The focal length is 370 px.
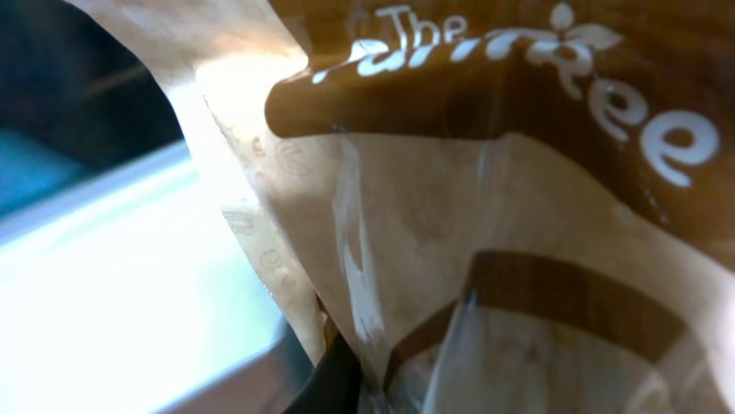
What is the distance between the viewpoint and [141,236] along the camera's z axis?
0.46 metres

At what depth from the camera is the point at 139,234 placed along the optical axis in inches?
18.23
